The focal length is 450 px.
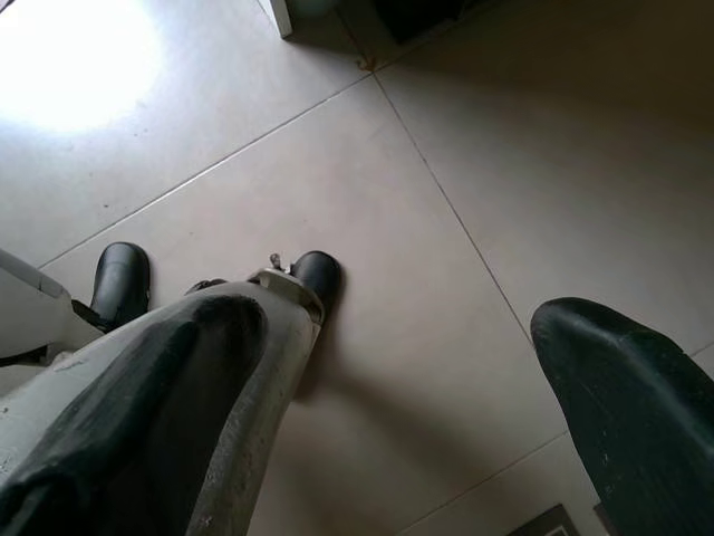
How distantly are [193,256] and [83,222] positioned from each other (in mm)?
169

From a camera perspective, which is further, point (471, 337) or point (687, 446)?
point (471, 337)

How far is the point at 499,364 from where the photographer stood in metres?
0.651

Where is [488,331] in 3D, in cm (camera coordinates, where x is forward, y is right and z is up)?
(64.7, 18.8, -9.5)

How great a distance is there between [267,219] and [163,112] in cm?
21.4

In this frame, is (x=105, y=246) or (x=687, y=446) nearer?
(x=687, y=446)

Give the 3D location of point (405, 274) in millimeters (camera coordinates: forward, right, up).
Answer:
(644, 69, -13)

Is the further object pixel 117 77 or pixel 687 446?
pixel 117 77

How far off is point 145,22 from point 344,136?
0.327 m

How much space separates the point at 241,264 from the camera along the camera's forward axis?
645 mm

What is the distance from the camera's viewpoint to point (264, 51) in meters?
0.638

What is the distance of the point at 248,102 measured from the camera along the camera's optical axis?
0.640 meters

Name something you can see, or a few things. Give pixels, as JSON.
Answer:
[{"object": "floor tiles", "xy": [469, 135]}]

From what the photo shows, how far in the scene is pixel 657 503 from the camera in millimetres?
66

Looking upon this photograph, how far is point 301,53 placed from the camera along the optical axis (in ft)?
2.089

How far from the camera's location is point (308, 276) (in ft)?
2.028

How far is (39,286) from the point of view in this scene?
0.359 metres

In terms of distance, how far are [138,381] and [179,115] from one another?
66.0 centimetres
